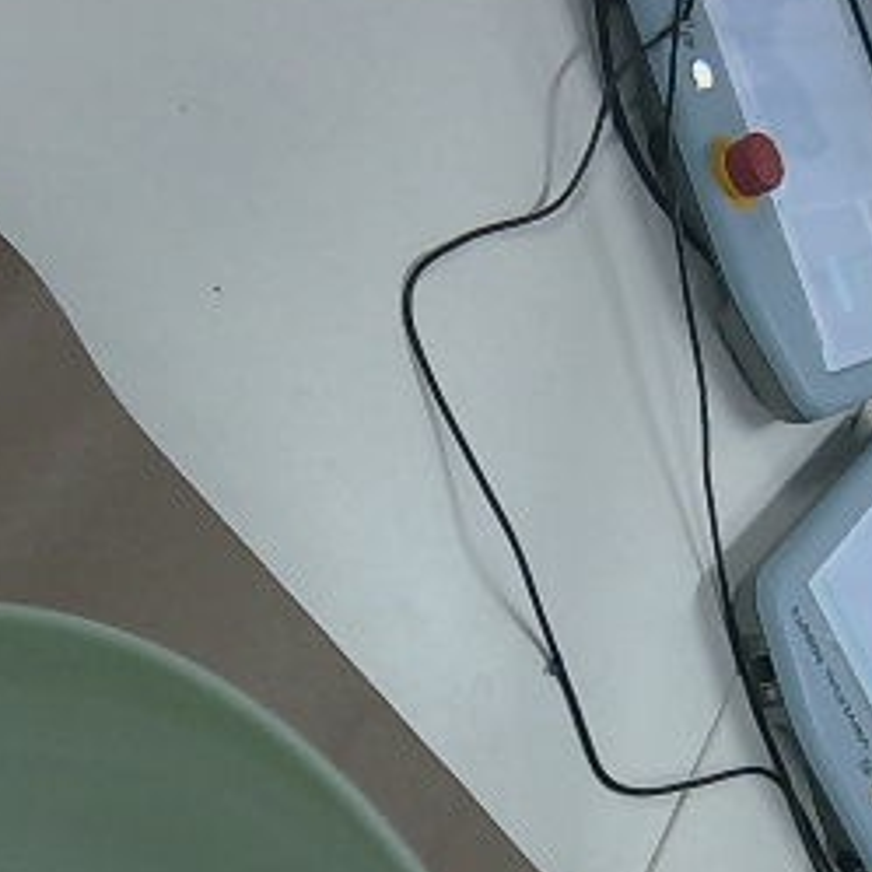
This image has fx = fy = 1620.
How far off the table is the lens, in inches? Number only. 18.2
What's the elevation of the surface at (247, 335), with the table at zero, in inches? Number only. 0.0
